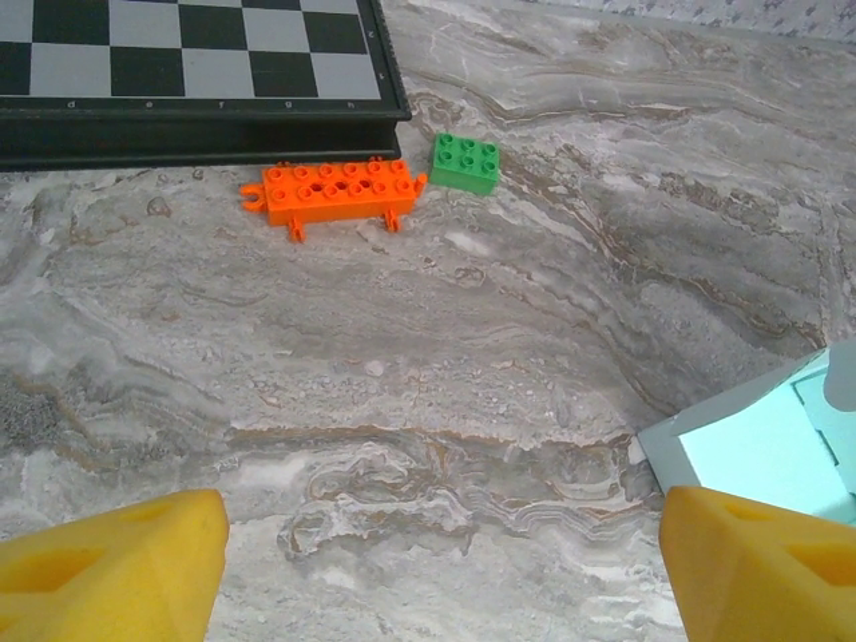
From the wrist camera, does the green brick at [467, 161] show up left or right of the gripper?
right

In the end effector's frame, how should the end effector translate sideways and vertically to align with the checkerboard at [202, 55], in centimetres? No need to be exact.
left by 15 centimetres, then up by 8 centimetres

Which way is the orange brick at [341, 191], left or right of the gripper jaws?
left

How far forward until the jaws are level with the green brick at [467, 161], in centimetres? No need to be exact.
about 32 centimetres

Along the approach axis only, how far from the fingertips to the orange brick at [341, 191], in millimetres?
about 274 millimetres

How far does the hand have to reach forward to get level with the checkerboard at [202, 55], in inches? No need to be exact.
about 12 inches

